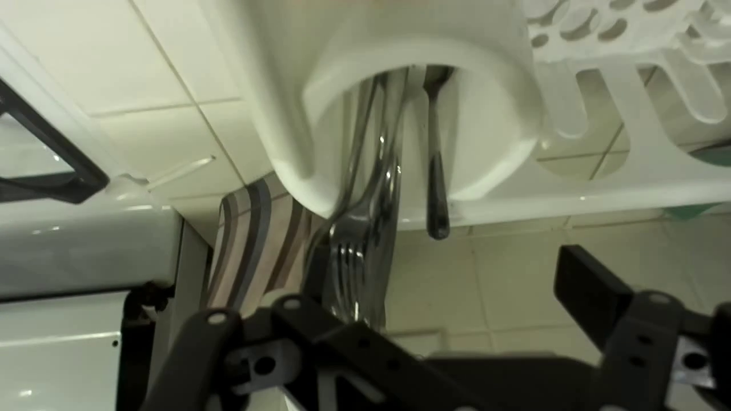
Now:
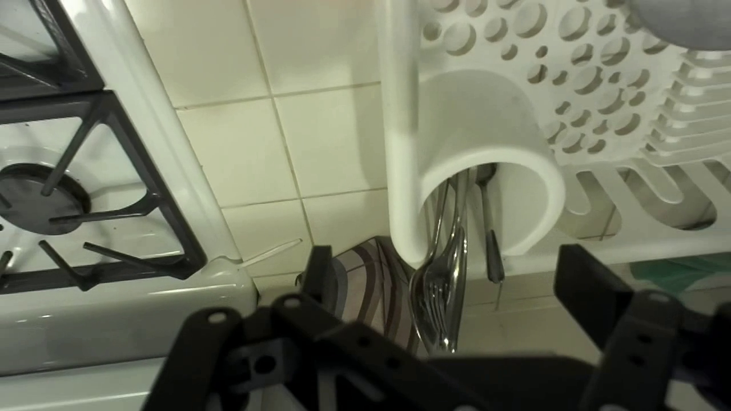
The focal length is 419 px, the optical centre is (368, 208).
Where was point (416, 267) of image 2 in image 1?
[322, 215]
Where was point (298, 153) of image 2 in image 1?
[172, 39]
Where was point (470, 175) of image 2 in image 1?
[412, 76]
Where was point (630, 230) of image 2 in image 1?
[639, 165]
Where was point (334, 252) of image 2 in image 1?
[261, 171]
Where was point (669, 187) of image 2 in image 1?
[709, 97]
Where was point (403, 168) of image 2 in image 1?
[253, 75]
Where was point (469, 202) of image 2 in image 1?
[410, 113]
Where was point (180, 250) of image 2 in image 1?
[69, 167]
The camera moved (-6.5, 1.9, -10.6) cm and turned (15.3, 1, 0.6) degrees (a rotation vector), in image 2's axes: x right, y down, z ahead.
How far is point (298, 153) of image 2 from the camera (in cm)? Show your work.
Same point in image 1: (172, 39)
Lens distortion: small
Without the rotation = (172, 39) rotated by (-15.3, -1, -0.6) degrees = (175, 160)
Disparity in x = 175 - 298 = -123 px
Pixels from centre = 175 - 368 = -193 px
Depth = (focal length * move right - pixels from centre * move ahead) / disparity = (419 * (-6.5) - (-193) * (-10.6)) / (-123) = (-2723.5 - 2045.8) / (-123) = -4769.3 / (-123) = 38.8 cm
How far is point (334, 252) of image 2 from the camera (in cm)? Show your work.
Same point in image 1: (261, 171)
Lens distortion: small
Without the rotation = (261, 171) rotated by (-15.3, -1, -0.6) degrees = (252, 285)
Disparity in x = 252 - 334 = -82 px
Pixels from centre = 252 - 368 = -116 px
Depth = (focal length * move right - pixels from centre * move ahead) / disparity = (419 * (-6.5) - (-116) * (-10.6)) / (-82) = (-2723.5 - 1229.6) / (-82) = -3953.1 / (-82) = 48.2 cm
